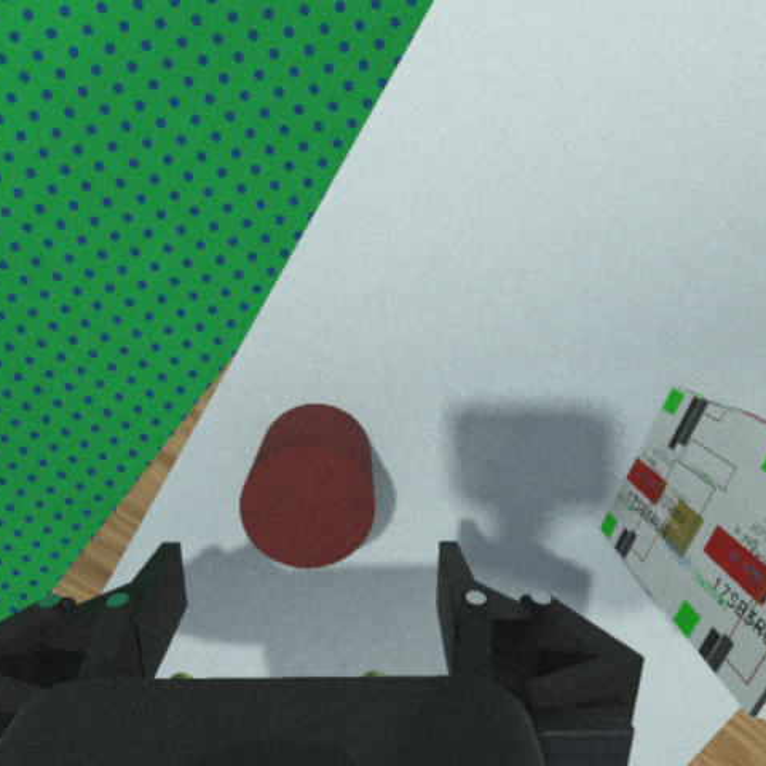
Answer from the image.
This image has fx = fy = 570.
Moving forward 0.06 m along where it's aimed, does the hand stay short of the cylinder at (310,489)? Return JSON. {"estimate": false}
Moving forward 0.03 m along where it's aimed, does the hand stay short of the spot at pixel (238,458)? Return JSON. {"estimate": true}
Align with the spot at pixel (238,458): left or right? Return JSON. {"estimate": "left"}
